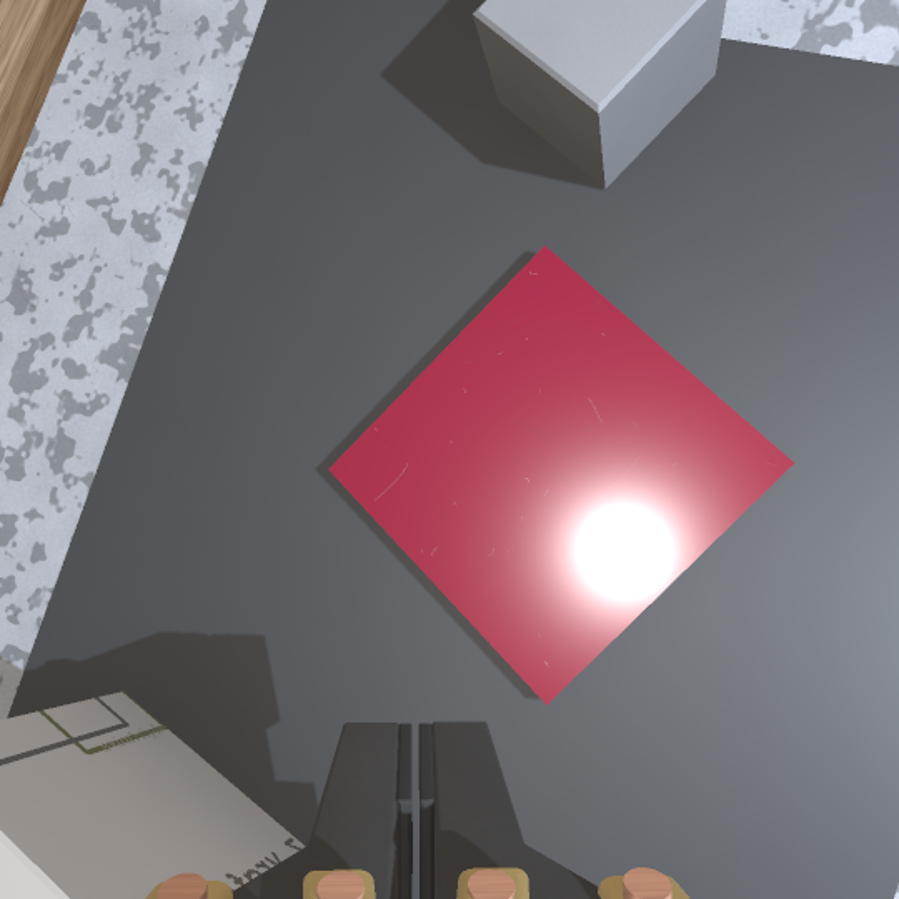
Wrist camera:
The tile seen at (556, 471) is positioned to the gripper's right.
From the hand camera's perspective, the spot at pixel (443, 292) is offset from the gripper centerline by 0.066 m up.
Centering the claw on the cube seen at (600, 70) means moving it 0.036 m to the right and 0.109 m up.
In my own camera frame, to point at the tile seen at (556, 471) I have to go up.
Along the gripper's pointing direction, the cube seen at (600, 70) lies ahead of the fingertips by 0.066 m.
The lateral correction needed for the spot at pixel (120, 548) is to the left.
